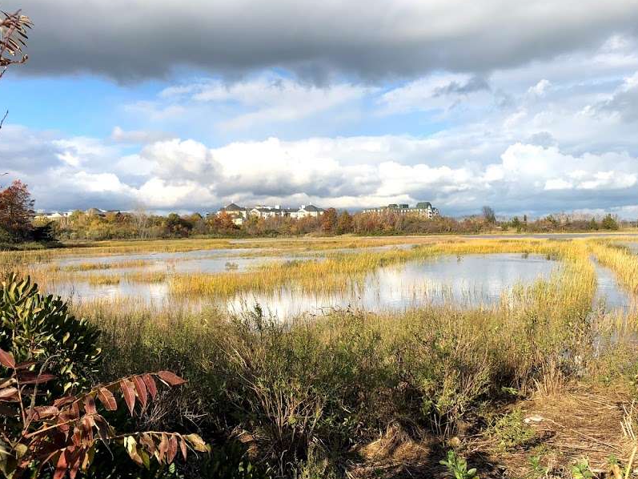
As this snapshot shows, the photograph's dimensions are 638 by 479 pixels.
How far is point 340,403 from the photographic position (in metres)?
4.49

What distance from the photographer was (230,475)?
93.9 inches

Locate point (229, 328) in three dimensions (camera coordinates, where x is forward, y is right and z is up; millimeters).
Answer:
(6828, -1206, -1213)

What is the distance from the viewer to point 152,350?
5734 mm

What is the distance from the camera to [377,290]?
16576mm

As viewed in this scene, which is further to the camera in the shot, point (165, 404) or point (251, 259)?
point (251, 259)

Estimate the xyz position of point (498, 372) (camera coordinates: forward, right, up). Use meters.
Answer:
(6.21, 2.27, -1.69)

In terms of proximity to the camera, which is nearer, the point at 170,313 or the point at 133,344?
the point at 133,344

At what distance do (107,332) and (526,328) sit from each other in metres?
5.76

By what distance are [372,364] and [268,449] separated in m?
1.64

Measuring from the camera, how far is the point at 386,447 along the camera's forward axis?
4.39m

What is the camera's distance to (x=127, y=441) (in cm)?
135

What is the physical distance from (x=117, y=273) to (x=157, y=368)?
2118 cm

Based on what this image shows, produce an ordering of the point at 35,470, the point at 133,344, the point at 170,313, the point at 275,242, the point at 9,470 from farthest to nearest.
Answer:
the point at 275,242 > the point at 170,313 > the point at 133,344 > the point at 35,470 > the point at 9,470

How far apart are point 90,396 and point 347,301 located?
13267 mm

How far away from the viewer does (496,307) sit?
32.2 feet

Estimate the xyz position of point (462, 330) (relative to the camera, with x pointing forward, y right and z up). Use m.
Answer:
(5.94, 1.73, -1.09)

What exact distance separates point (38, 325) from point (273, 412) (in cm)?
219

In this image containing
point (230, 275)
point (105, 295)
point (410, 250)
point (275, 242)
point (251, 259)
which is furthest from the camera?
point (275, 242)

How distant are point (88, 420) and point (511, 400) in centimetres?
544

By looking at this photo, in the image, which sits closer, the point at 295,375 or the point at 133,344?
the point at 295,375

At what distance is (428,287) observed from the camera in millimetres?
15760

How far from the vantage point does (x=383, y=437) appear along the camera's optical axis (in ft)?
14.8
